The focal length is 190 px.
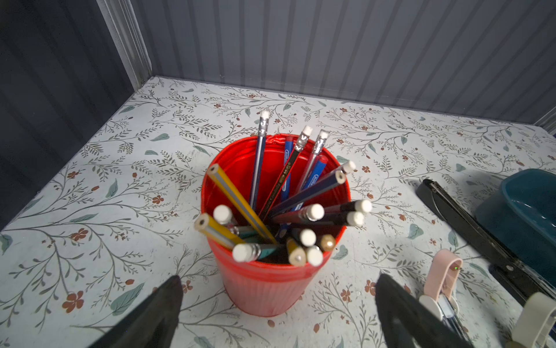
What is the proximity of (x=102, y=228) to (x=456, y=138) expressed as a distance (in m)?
0.72

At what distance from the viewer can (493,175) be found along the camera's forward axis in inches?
16.04

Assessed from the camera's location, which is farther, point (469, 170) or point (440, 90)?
point (440, 90)

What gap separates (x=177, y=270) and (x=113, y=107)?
435 mm

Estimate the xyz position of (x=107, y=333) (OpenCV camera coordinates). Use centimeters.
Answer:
(-5.4, 4.7, 6.2)

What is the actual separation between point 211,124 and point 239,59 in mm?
216

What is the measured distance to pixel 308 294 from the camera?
23.1 centimetres

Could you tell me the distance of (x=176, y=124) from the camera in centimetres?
39.4

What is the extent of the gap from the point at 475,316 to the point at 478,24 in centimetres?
56.6

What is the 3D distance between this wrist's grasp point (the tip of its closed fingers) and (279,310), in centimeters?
12.3

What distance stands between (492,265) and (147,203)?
1.635 ft

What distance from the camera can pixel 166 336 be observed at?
82mm

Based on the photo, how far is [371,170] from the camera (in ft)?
1.23

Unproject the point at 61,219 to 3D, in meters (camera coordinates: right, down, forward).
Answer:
(-0.281, 0.055, 0.252)

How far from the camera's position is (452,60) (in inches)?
19.63

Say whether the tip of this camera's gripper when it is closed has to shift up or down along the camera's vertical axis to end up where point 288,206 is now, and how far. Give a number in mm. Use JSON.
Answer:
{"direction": "up", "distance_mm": 27}

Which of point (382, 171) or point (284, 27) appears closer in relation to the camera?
point (382, 171)

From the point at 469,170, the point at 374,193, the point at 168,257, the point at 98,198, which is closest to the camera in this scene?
the point at 168,257

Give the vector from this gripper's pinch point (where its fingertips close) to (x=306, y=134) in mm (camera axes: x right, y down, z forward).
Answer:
(23, -79, 59)

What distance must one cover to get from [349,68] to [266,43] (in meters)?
0.23

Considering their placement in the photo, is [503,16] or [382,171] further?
[503,16]

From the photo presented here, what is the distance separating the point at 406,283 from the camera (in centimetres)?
25.4

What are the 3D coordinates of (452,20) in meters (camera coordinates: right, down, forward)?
(0.394, -0.324, 0.441)

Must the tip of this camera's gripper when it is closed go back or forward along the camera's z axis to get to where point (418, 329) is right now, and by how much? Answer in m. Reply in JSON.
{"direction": "back", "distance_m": 0.028}

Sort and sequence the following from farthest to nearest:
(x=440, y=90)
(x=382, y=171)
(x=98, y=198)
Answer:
(x=440, y=90) > (x=382, y=171) > (x=98, y=198)

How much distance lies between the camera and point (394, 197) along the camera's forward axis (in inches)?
13.39

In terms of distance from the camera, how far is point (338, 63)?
20.23 inches
